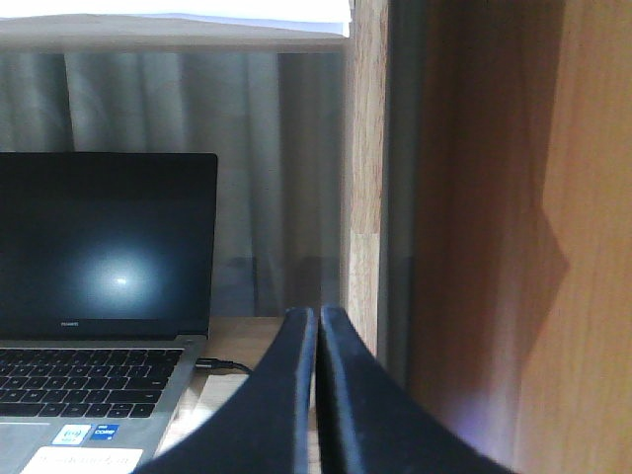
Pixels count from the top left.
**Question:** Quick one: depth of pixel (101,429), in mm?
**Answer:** Roughly 397 millimeters

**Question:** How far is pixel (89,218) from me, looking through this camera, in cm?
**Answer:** Roughly 56.6 centimeters

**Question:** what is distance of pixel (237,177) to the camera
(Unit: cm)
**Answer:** Roughly 68.4 centimeters

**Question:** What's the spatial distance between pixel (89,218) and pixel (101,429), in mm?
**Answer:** Roughly 255 millimeters

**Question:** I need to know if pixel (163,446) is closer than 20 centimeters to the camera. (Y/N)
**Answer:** N

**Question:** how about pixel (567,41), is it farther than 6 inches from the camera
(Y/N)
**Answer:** Y

